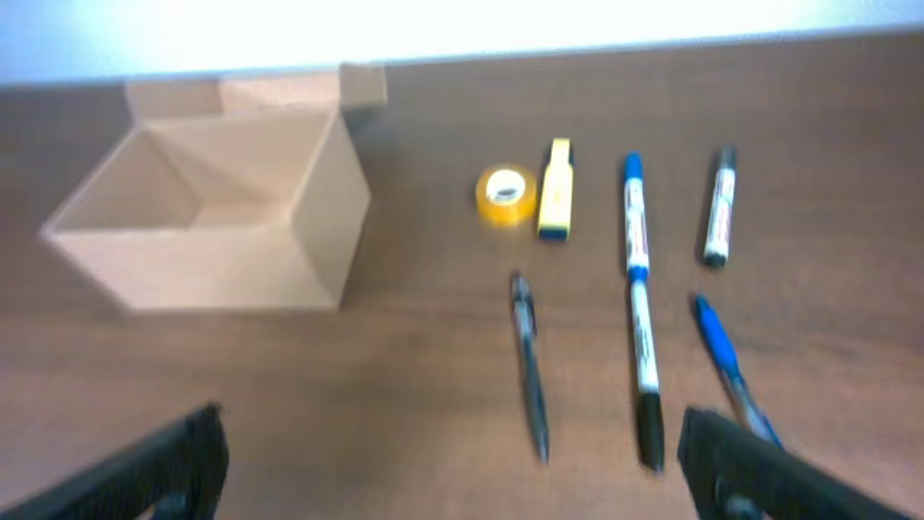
If you numbered the black pen at (521, 296) and the blue pen at (711, 325) from right to left, which would get number 1: the blue pen at (711, 325) or the black pen at (521, 296)? -> The blue pen
If the camera pans left, does the blue pen at (711, 325) leave the frame earlier or later than whatever is at the centre right now? -> Earlier
